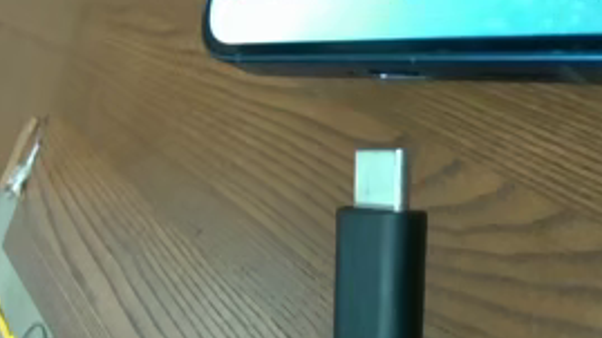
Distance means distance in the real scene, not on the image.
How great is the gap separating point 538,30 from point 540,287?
22.2 centimetres

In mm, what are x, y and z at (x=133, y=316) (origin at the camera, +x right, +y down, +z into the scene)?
(-113, 102, 506)

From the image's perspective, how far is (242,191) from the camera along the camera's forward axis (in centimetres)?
43.9

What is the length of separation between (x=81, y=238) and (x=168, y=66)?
16.0 cm

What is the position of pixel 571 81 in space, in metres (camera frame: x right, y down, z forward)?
(0.025, -0.008, 0.066)

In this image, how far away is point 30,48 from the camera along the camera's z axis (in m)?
0.700

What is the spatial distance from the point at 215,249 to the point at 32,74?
0.353 metres

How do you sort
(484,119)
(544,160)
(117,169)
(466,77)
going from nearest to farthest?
1. (466,77)
2. (544,160)
3. (484,119)
4. (117,169)

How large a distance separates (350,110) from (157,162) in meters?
0.198

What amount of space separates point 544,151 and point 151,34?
1.284 feet

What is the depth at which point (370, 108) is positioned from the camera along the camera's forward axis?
36.9cm

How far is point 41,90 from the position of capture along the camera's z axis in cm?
71.9

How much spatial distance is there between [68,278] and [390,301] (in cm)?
55.9

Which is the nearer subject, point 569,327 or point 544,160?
point 569,327

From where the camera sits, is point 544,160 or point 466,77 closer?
point 466,77

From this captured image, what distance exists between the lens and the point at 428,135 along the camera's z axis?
0.334 m

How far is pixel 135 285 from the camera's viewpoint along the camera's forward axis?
514mm

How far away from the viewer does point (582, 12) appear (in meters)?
0.061

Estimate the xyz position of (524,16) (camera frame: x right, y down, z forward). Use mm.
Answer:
(21, -14, 66)

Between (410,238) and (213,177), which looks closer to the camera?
(410,238)

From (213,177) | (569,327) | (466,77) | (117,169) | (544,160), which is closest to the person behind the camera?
(466,77)

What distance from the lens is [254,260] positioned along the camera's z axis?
41.4cm

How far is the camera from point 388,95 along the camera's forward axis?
1.185ft
